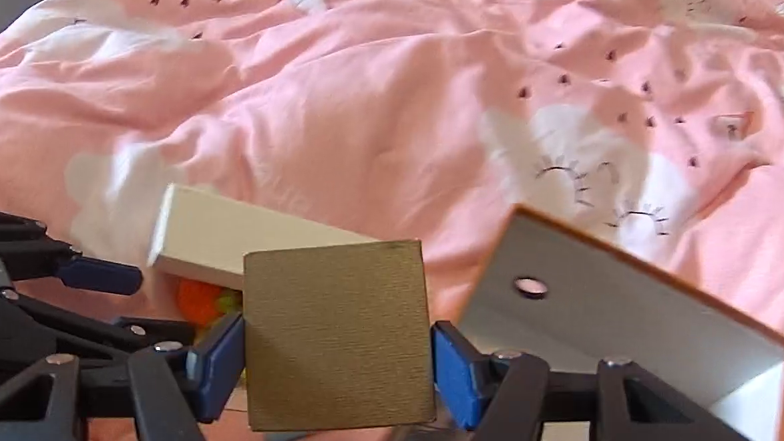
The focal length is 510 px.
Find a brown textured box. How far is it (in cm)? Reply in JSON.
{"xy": [335, 321], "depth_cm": 13.3}
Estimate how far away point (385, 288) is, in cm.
13.5
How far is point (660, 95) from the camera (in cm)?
47.0
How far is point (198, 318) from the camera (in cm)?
30.1
